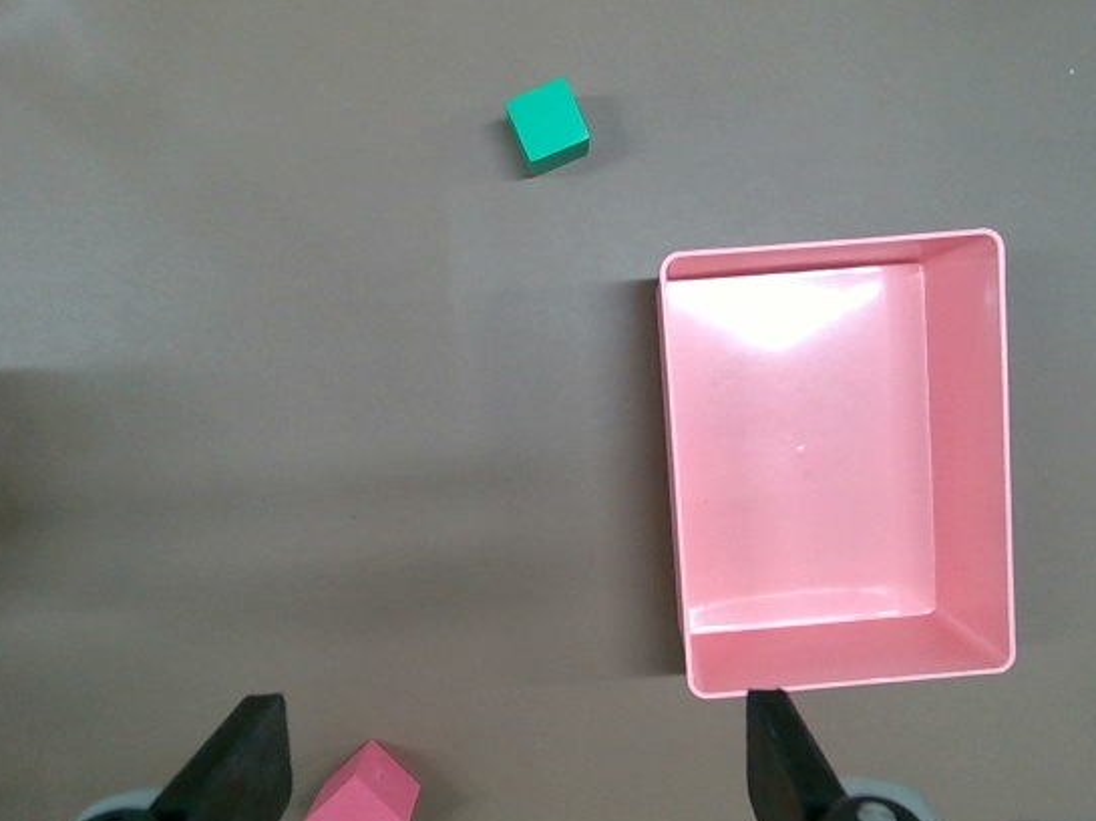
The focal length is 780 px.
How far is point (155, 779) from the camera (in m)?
0.668
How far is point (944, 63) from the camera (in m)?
0.619
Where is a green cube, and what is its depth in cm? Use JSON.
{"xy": [545, 115], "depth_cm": 57.6}
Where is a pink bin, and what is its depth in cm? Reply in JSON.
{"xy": [835, 371], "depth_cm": 64.2}
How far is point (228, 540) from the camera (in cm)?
64.9
